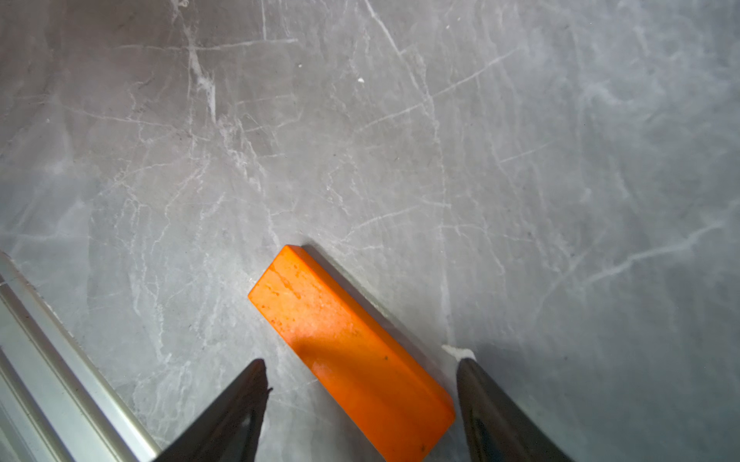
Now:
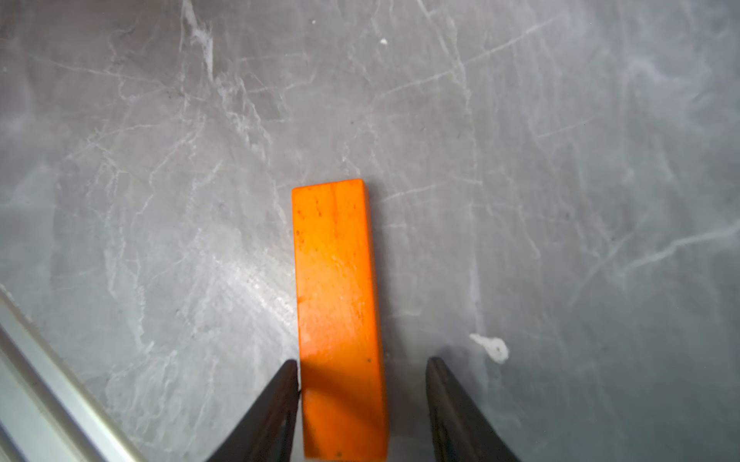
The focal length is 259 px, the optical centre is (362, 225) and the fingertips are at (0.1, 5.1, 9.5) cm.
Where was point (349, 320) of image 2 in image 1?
[331, 333]
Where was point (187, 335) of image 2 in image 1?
[198, 347]
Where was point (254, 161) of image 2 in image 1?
[251, 192]
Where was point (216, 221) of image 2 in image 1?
[221, 246]
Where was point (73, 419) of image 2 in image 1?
[108, 421]
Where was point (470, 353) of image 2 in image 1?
[442, 363]
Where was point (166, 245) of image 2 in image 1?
[180, 269]
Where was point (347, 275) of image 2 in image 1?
[327, 294]
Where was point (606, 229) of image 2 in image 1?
[566, 246]
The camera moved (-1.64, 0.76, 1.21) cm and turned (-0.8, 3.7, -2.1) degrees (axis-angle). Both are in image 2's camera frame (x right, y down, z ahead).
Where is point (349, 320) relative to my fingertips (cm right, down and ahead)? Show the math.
In image 1: (331, 333)
Lens distortion: small
With the camera's turn undone = (331, 333) rotated by (0.8, -3.7, 2.1) degrees = (310, 328)
Disparity in x = 310 - 349 = -39 px
Pixels from centre = 310 - 362 = -52 px
Depth = (focal length * move right - pixels from centre * move ahead) / disparity = (259 * (-1.64) - (-52) * 1.21) / (-39) = (-424.76 - (-62.92)) / (-39) = -361.84 / (-39) = 9.3 cm
Right of the camera ~ -0.4 cm
Down from the camera ~ 3.2 cm
From the fingertips = (right, down, depth) - fingertips = (-0.4, 3.2, 9.3) - (0.1, 5.1, 9.5) = (-0.5, -1.9, -0.2) cm
Is that point where the fingertips would close? no
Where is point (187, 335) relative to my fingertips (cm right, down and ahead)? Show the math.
In image 1: (198, 347)
Lens distortion: small
With the camera's turn undone = (198, 347) rotated by (0.8, -3.7, 2.1) degrees = (170, 341)
Disparity in x = 170 - 187 = -17 px
Pixels from centre = 170 - 362 = -192 px
Depth = (focal length * move right - pixels from centre * move ahead) / disparity = (259 * (-1.64) - (-192) * 1.21) / (-17) = (-424.76 - (-232.32)) / (-17) = -192.44 / (-17) = 11.3 cm
Right of the camera ~ -7.6 cm
Down from the camera ~ 4.5 cm
From the fingertips = (right, down, depth) - fingertips = (-7.6, 4.5, 11.3) - (0.1, 5.1, 9.5) = (-7.7, -0.6, 1.8) cm
Is that point where the fingertips would close? no
